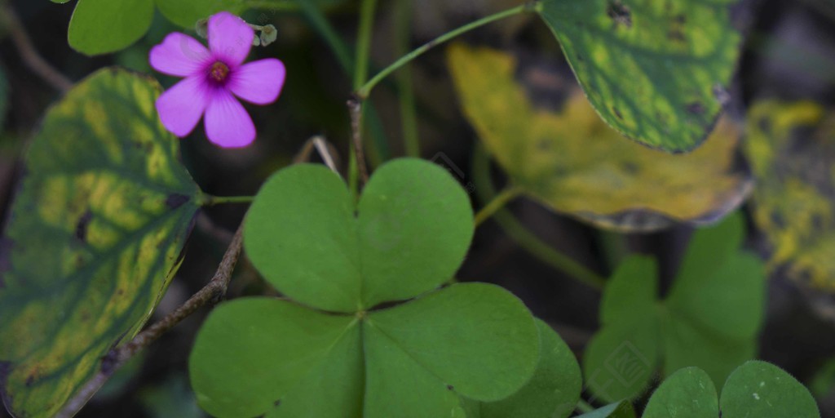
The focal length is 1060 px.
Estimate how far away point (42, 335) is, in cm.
12.5
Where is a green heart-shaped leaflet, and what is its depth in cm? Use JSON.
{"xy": [362, 242], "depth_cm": 12.1}
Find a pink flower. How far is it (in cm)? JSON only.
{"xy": [214, 82], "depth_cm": 12.4}
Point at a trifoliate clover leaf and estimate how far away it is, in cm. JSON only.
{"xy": [678, 317], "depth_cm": 16.6}
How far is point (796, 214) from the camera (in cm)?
18.1
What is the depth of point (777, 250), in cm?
17.8
